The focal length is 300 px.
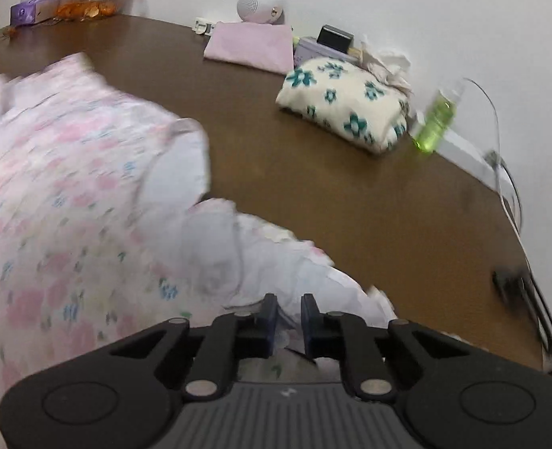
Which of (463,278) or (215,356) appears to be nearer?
(215,356)

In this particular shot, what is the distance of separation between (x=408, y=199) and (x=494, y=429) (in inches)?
11.22

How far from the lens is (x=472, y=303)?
0.216 metres

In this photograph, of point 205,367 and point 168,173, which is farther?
point 168,173

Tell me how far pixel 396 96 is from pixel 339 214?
169 millimetres

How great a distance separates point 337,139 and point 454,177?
0.192 meters

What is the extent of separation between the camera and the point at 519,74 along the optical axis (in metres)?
0.332

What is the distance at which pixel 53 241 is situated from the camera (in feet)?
0.469

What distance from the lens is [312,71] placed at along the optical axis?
12.50 inches

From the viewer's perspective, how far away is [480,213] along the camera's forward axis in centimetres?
32.7

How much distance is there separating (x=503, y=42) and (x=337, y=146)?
14.83 inches

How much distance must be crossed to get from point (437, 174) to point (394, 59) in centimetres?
19.9

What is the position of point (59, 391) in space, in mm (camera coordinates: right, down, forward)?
(-46, 34, 43)

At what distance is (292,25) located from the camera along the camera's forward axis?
477 mm

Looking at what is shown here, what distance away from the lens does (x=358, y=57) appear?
432 millimetres

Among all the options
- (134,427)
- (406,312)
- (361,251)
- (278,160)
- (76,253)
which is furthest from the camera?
(278,160)

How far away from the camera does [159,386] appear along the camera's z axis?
52mm

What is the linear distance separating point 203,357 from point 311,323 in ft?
0.153

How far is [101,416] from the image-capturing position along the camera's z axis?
3.9 cm

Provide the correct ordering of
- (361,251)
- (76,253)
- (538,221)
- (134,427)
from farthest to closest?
1. (538,221)
2. (361,251)
3. (76,253)
4. (134,427)

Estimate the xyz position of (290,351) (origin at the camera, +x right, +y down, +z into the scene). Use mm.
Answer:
(6, 61, 134)

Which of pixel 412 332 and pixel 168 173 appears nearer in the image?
pixel 412 332

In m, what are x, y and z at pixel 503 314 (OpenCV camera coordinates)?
(0.218, 0.086, 0.217)
